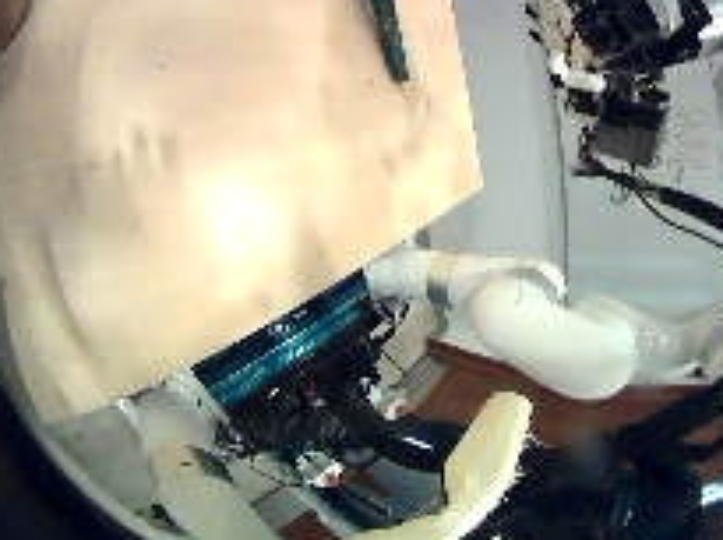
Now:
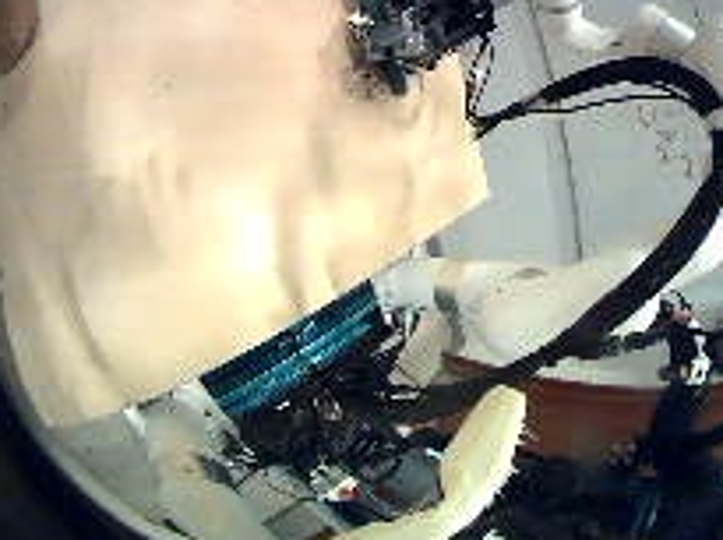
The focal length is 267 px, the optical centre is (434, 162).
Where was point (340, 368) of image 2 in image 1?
[329, 356]
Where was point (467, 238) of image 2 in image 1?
[456, 226]
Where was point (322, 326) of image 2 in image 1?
[313, 315]
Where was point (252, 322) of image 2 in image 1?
[242, 313]
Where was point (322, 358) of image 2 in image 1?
[312, 346]
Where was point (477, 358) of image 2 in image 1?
[463, 345]
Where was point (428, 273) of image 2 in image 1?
[421, 264]
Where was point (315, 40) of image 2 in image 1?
[316, 20]
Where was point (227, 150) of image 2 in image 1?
[220, 132]
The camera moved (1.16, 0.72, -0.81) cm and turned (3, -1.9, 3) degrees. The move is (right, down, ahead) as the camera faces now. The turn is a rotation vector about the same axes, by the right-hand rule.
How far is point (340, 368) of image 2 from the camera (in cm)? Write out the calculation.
In image 1: (329, 356)
Lens distortion: too large to triangulate
Estimated depth ≈ 37.8 cm
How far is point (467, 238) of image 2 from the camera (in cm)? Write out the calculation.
In image 1: (456, 226)
Lens distortion: small
With the camera's turn undone = (456, 226) rotated by (-3, 1.9, -3) degrees = (469, 240)
Parallax in x = 469 − 467 = 2 px, too small to triangulate
Estimated depth ≈ 141.5 cm
